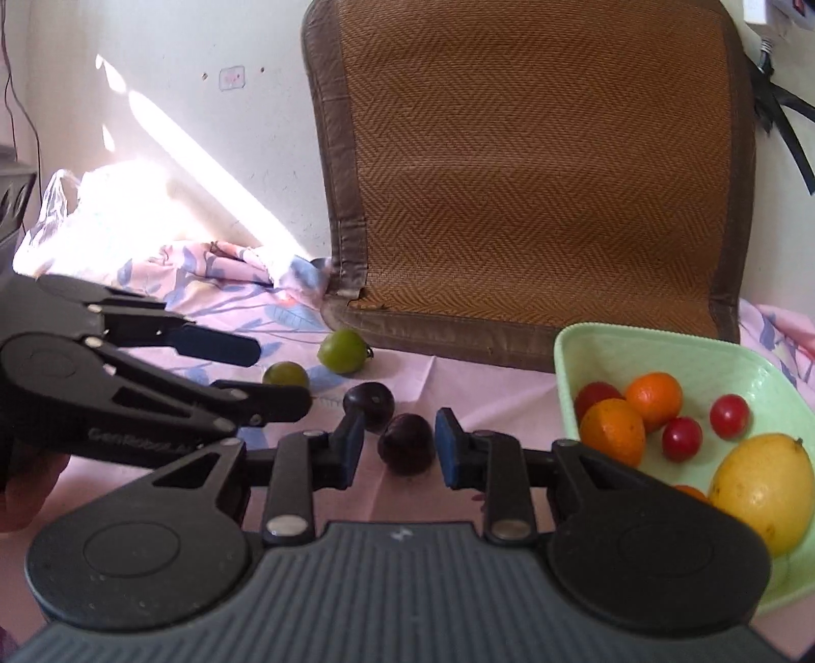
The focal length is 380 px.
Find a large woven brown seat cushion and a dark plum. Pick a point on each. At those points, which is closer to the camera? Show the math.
Large woven brown seat cushion: at (535, 194), depth: about 27.1 cm
Dark plum: at (406, 442), depth: about 16.6 cm
Depths: 16.6 < 27.1
Closer: dark plum
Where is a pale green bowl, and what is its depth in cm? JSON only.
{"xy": [571, 347], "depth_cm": 19.1}
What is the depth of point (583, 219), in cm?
26.9
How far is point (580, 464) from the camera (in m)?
0.076
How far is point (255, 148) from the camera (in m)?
0.333
